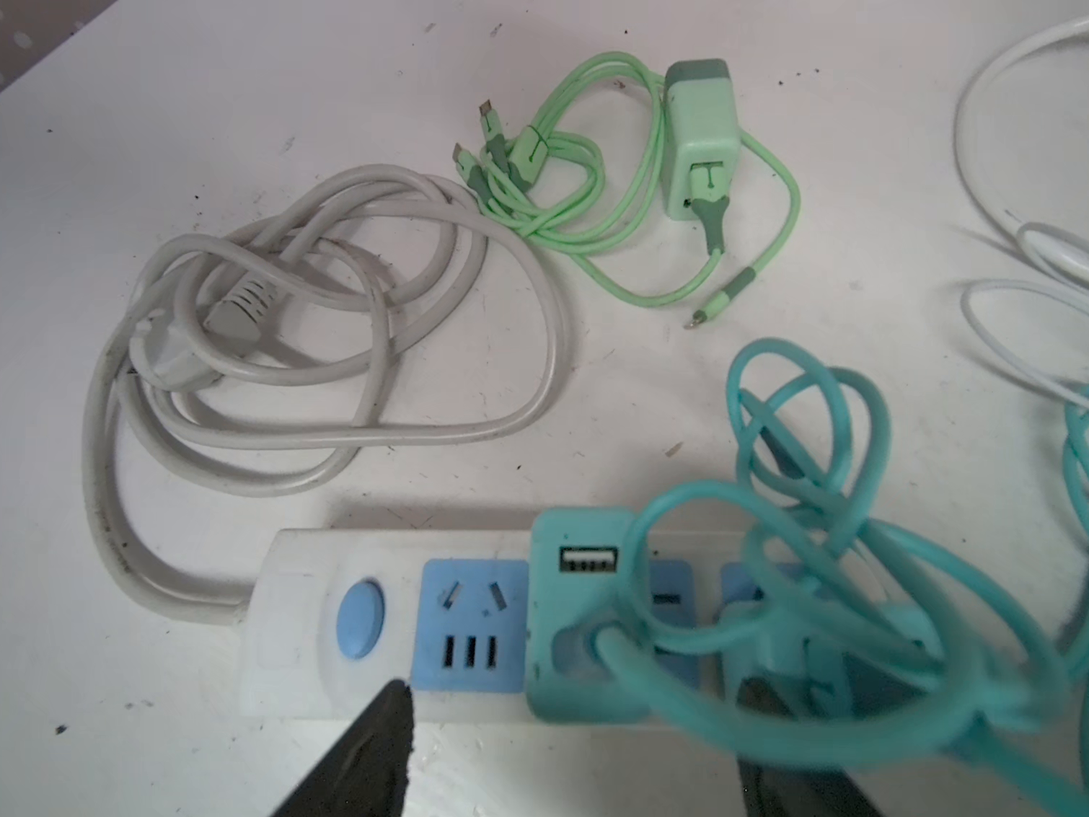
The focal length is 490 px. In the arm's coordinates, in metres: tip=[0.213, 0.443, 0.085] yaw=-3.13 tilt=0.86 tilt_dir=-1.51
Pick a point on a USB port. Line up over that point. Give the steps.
USB port: at (596, 560)
Spot straight below the gripper: (572, 701)
Offset right in the image ≈ 0.005 m
Offset up in the image ≈ 0.025 m
Image right, in the arm's axes = (cos(yaw), sin(yaw)) = (cos(-3.13), sin(-3.13)) = (-1.000, -0.012)
Image up, in the arm's axes = (-sin(yaw), cos(yaw)) = (0.012, -1.000)
Move = offset right × image right + offset up × image up = 0.005 × (-1.000, -0.012) + 0.025 × (0.012, -1.000) = (-0.005, -0.025) m
New position = tip + move = (0.213, 0.443) + (-0.005, -0.025) = (0.208, 0.418) m
Length of the move = √((-0.005)² + (-0.025)²) = 0.025 m
Already lined up (within 0.02 m)? 0.025 ≥ 0.02, so no
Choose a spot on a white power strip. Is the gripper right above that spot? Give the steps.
White power strip: at (302, 680)
Spot straight below the gripper: (572, 701)
Offset right in the image ≈ -0.080 m
Offset up in the image ≈ 0.002 m
Image right, in the arm's axes = (cos(yaw), sin(yaw)) = (cos(-3.13), sin(-3.13)) = (-1.000, -0.012)
Image up, in the arm's axes = (-sin(yaw), cos(yaw)) = (0.012, -1.000)
Move = offset right × image right + offset up × image up = -0.080 × (-1.000, -0.012) + 0.002 × (0.012, -1.000) = (0.080, -0.001) m
New position = tip + move = (0.213, 0.443) + (0.080, -0.001) = (0.293, 0.442) m
Length of the move = √(0.080² + (-0.001)²) = 0.080 m
Lined up (within 0.02 m)? 0.080 ≥ 0.02, so no
